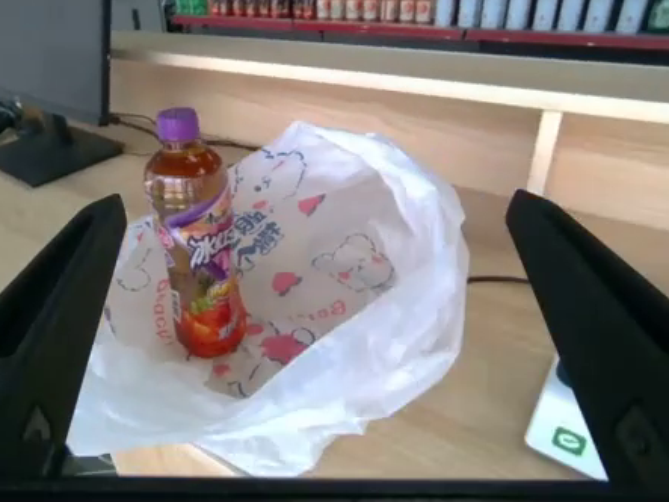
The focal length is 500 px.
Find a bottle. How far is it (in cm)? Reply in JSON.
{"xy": [186, 174], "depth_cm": 35.3}
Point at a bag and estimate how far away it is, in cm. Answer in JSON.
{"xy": [351, 254], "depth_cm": 47.6}
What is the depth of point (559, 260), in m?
0.101
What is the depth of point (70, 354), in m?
0.089
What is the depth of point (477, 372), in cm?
37.4
